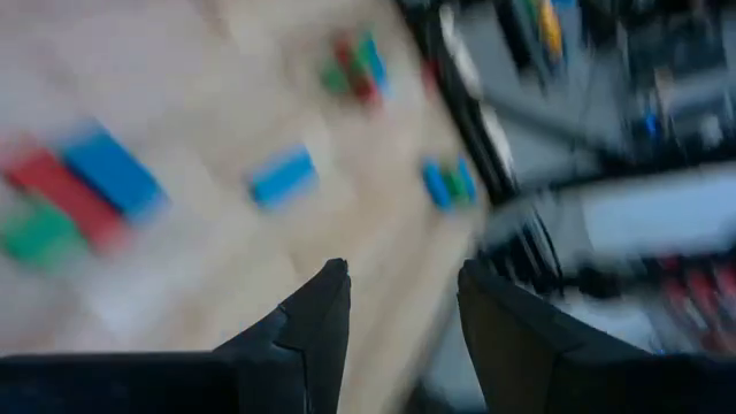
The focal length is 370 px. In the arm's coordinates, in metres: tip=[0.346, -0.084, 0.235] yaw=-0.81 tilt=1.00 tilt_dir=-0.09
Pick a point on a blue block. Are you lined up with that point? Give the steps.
Blue block: pixel (98, 160)
Spot straight below the gripper: (131, 290)
Gap right in the picture ≈ -0.037 m
Gap up in the picture ≈ 0.080 m
Picture right, in the arm's axes = (cos(yaw), sin(yaw)) = (cos(-0.81), sin(-0.81)) = (0.689, -0.724)
Picture up, in the arm's axes = (-sin(yaw), cos(yaw)) = (0.724, 0.689)
Move = gap right × picture right + gap up × picture up = -0.037 × (0.689, -0.724) + 0.080 × (0.724, 0.689) = (0.032, 0.082) m
Goal = tip + move = (0.346, -0.084) + (0.032, 0.082) = (0.378, -0.002) m
Distance to move = √(0.032² + 0.082²) = 0.088 m
Lined up (within 0.02 m)? 0.088 ≥ 0.02, so no
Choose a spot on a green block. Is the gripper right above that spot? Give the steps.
Green block: pixel (39, 234)
Spot straight below the gripper: (131, 290)
Gap right in the picture ≈ -0.057 m
Gap up in the picture ≈ 0.030 m
Picture right, in the arm's axes = (cos(yaw), sin(yaw)) = (cos(-0.81), sin(-0.81)) = (0.689, -0.724)
Picture up, in the arm's axes = (-sin(yaw), cos(yaw)) = (0.724, 0.689)
Move = gap right × picture right + gap up × picture up = -0.057 × (0.689, -0.724) + 0.030 × (0.724, 0.689) = (-0.018, 0.062) m
Goal = tip + move = (0.346, -0.084) + (-0.018, 0.062) = (0.328, -0.022) m
Distance to move = √((-0.018)² + 0.062²) = 0.065 m
Lined up (within 0.02 m)? 0.065 ≥ 0.02, so no
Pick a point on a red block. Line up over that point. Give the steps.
Red block: pixel (37, 173)
Spot straight below the gripper: (131, 290)
Gap right in the picture ≈ -0.062 m
Gap up in the picture ≈ 0.068 m
Picture right, in the arm's axes = (cos(yaw), sin(yaw)) = (cos(-0.81), sin(-0.81)) = (0.689, -0.724)
Picture up, in the arm's axes = (-sin(yaw), cos(yaw)) = (0.724, 0.689)
Move = gap right × picture right + gap up × picture up = -0.062 × (0.689, -0.724) + 0.068 × (0.724, 0.689) = (0.007, 0.092) m
Goal = tip + move = (0.346, -0.084) + (0.007, 0.092) = (0.353, 0.008) m
Distance to move = √(0.007² + 0.092²) = 0.092 m
Lined up already (within 0.02 m)? 0.092 ≥ 0.02, so no
